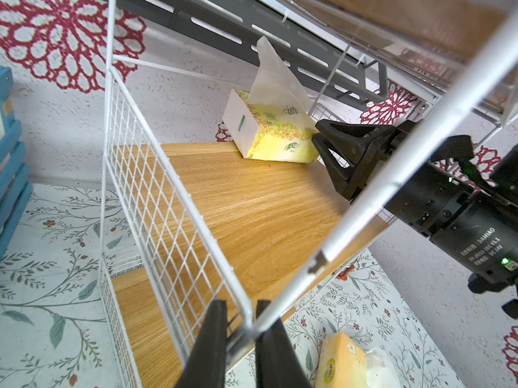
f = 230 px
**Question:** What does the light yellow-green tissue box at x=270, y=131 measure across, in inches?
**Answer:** Maybe 2.4 in.

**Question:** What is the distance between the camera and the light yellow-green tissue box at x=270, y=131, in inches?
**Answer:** Around 9.6 in.

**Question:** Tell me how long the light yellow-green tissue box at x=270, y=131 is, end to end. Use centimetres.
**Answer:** It measures roughly 11.8 cm.

